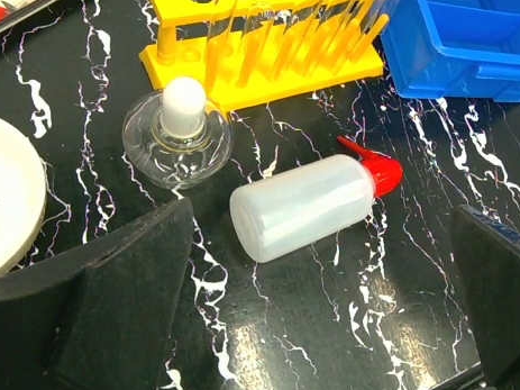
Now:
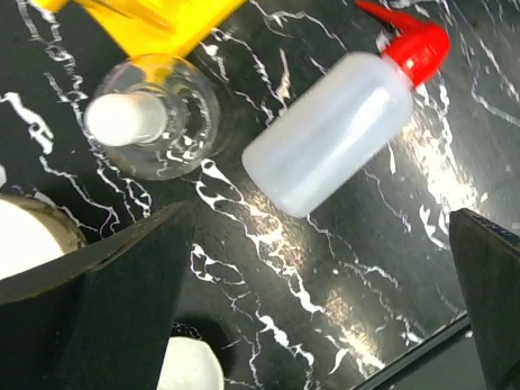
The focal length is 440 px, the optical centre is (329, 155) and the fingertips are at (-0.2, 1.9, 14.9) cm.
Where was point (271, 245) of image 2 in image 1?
[210, 294]
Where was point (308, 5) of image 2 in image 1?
[304, 126]
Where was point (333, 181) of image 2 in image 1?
[304, 235]
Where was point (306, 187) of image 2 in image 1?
[287, 227]
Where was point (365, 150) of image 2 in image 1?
[336, 220]
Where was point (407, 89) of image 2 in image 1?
[372, 192]
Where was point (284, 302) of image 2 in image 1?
[201, 360]
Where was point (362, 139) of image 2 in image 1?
[337, 210]
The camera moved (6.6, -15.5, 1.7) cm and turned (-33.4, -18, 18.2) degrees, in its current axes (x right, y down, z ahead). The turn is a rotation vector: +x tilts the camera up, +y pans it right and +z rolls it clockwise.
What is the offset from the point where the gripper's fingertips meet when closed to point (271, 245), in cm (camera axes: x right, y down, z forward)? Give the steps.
Same point in image 1: (210, 294)
Lens distortion: small
Corrected for the turn = (210, 294) rotated by (33.4, 18, -18.2) degrees = (360, 39)
Disparity in y = 39 - 245 = -206 px
Pixels from centre = 39 - 155 = -116 px
Depth = (focal length × move down - pixels from centre × move ahead) / disparity = (440 × (-15.5) - (-116) × 1.7) / (-206) = (-6820 - (-197.2)) / (-206) = -6622.8 / (-206) = 32.1 cm
Right of the camera = (x - centre x) × depth / focal length = (271 - 329) × 32.1 / 440 = -4.2 cm
Down from the camera = (y - centre y) × depth / focal length = (245 - 155) × 32.1 / 440 = 6.6 cm
From the fingertips = (right, down, depth) - fingertips = (-4.2, 6.6, 32.1) - (-0.2, 1.9, 14.9) = (-4.0, 4.7, 17.2) cm
Between the fingers? no
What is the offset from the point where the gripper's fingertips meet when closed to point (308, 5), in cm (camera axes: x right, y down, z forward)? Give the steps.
Same point in image 1: (304, 126)
Lens distortion: small
Corrected for the turn = (304, 126) rotated by (33.4, 18, -18.2) degrees = (398, -195)
Disparity in y = -195 - 5 = -200 px
Pixels from centre = -195 - 155 = -350 px
Depth = (focal length × move down - pixels from centre × move ahead) / disparity = (440 × (-15.5) - (-350) × 1.7) / (-200) = (-6820 - (-595)) / (-200) = -6225 / (-200) = 31.1 cm
Right of the camera = (x - centre x) × depth / focal length = (308 - 329) × 31.1 / 440 = -1.5 cm
Down from the camera = (y - centre y) × depth / focal length = (5 - 155) × 31.1 / 440 = -10.6 cm
From the fingertips = (right, down, depth) - fingertips = (-1.5, -10.6, 31.1) - (-0.2, 1.9, 14.9) = (-1.3, -12.5, 16.2) cm
Between the fingers? no
